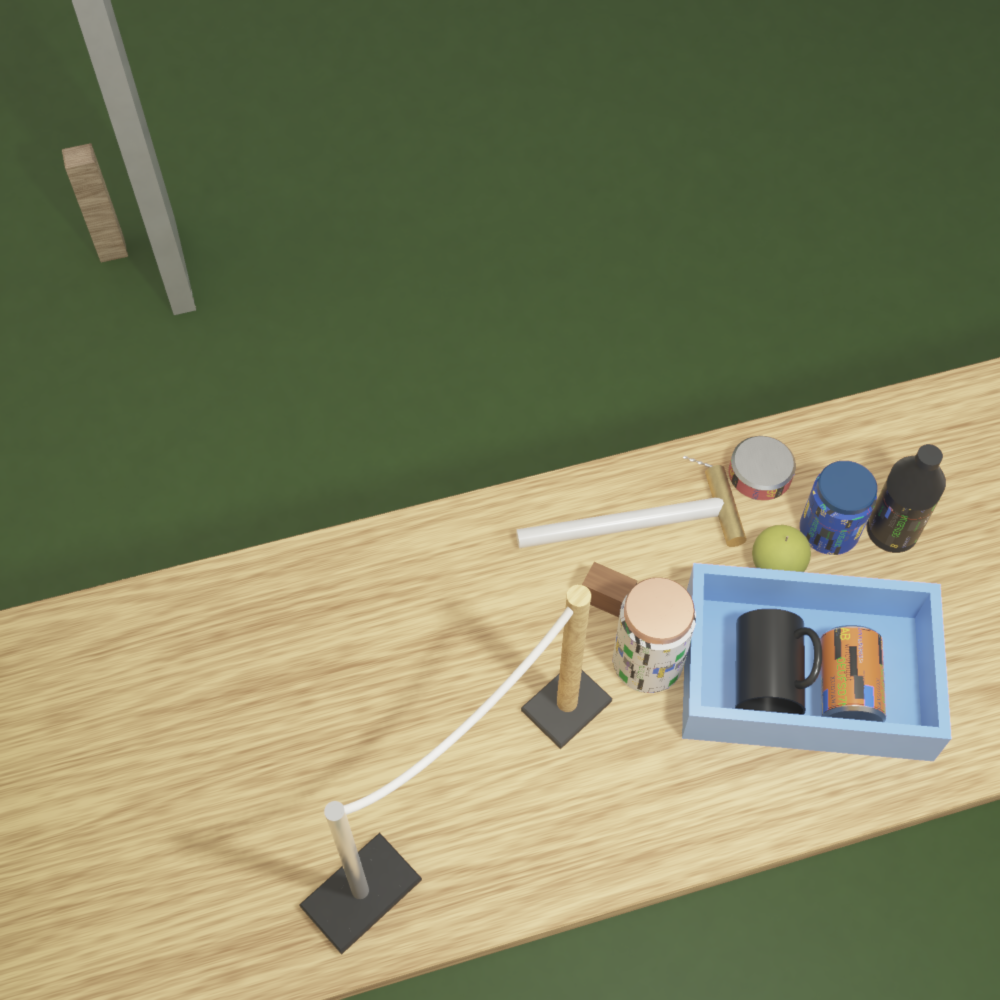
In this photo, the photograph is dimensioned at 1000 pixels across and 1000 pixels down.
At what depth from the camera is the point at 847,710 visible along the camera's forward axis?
63.72 inches

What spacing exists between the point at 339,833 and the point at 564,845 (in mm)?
354

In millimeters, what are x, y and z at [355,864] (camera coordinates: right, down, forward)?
(-151, 380, 1452)

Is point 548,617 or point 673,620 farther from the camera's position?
point 548,617

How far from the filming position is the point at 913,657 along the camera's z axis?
1.73 m

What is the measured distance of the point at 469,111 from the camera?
3.35 metres

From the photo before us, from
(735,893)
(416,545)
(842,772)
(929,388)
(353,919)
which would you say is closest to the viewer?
(353,919)

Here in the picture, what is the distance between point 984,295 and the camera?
306.3cm

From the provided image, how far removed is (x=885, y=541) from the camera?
1.79m

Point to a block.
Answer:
(607, 588)

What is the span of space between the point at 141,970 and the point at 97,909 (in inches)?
3.49

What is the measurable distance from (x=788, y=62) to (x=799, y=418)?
5.999 ft

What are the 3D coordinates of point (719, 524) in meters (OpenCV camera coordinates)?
(0.288, 0.032, 1.825)

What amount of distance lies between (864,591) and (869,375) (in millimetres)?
1347

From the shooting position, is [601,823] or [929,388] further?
[929,388]

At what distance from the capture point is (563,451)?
285.6 cm

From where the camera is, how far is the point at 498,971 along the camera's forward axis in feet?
7.66

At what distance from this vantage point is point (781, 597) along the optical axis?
1.74 metres
